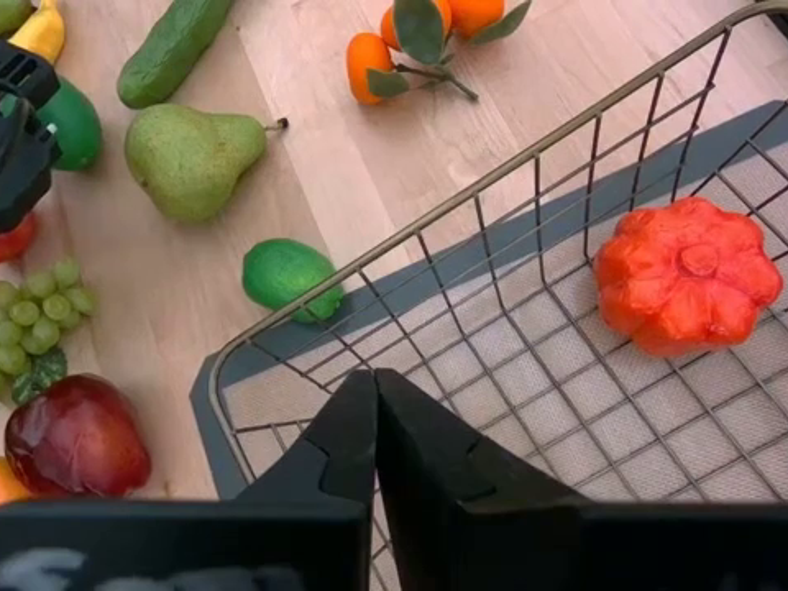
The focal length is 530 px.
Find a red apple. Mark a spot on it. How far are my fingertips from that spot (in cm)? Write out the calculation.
Where the fingertips would meet: pixel (369, 389), depth: about 10.9 cm
Red apple: pixel (74, 448), depth: about 30.8 cm
Ahead = object depth - fingertip depth = 30.8 - 10.9 = 19.9 cm
Right of the fingertips: about -15.3 cm
Down from the fingertips: about 6.9 cm
Distance = sqrt(ahead^2 + right^2 + down^2) = sqrt(19.9^2 + (-15.3)^2 + 6.9^2) = 26.0 cm
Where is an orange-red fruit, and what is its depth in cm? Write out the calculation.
Location: (366, 51)
Opposite edges: (348, 68), (391, 68)
Size in the image = 391 - 348 = 43 px
Physical size: about 2.8 cm
Distance from the camera = focal length * physical size / size in the image = 530 * 2.8 / 43 = 34.5 cm
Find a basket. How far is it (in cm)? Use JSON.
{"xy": [708, 426], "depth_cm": 27.7}
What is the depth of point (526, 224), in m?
0.327
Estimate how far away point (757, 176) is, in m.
0.297
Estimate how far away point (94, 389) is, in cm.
32.9
